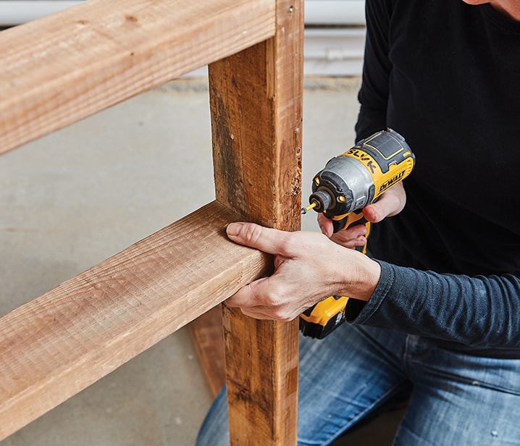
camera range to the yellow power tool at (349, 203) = 1003mm.
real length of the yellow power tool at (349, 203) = 220mm.
